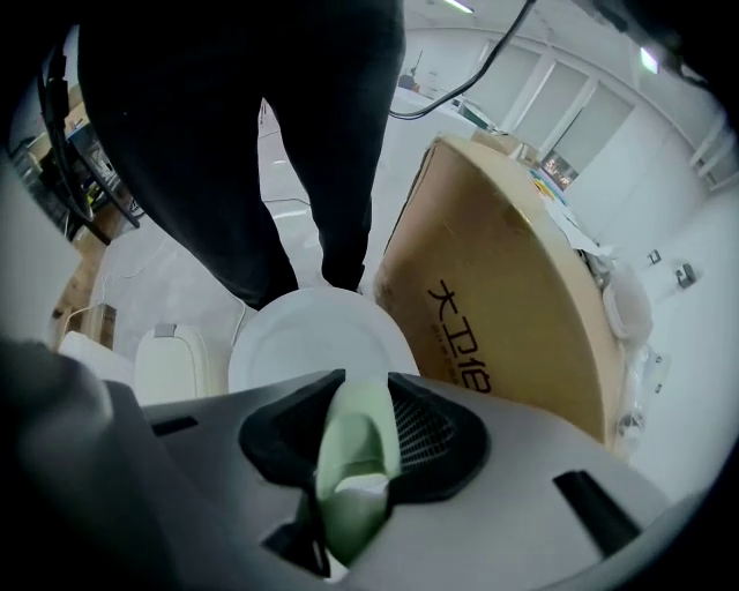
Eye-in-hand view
the depth at the point at (394, 346)?
(a) 340 mm (b) 192 mm
Answer: a
Give the depth of the point at (408, 158) relative to the camera.
(a) 2701 mm (b) 1330 mm
Answer: b
Which one is farther, camera-wise: the point at (424, 353) or the point at (366, 318)?
(a) the point at (424, 353) (b) the point at (366, 318)
Answer: a
How much extra distance from the camera does the point at (388, 368) have compared with the point at (513, 286)?
(a) 63 mm (b) 122 mm
Answer: b
From this vantage point, how far off is the point at (468, 144)?
(a) 251 mm (b) 156 mm
Answer: a
